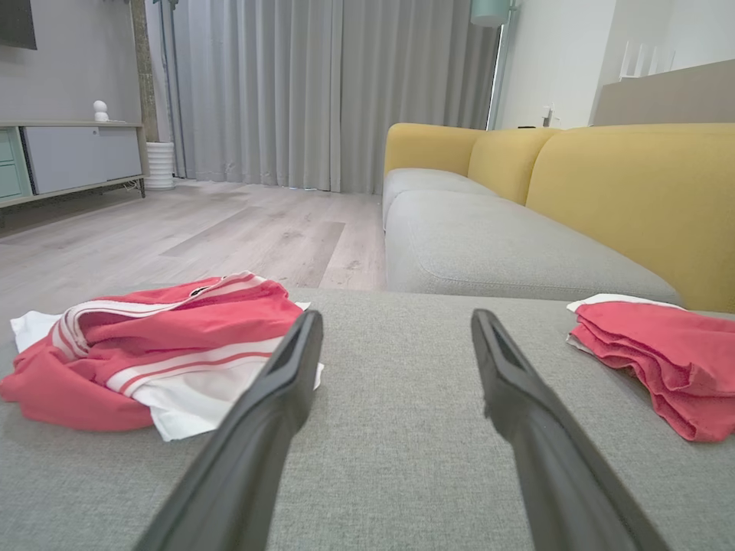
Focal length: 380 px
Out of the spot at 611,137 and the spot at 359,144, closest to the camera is the spot at 611,137.
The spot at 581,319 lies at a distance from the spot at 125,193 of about 3.23 meters.
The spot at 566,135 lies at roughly 1.42 meters from the camera.
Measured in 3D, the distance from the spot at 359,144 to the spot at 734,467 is 3.64 meters.
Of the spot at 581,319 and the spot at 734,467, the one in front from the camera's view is the spot at 734,467.
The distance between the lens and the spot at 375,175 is 3.67 meters.
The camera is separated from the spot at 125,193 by 2.83 meters.
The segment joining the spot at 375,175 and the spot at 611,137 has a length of 2.70 meters.
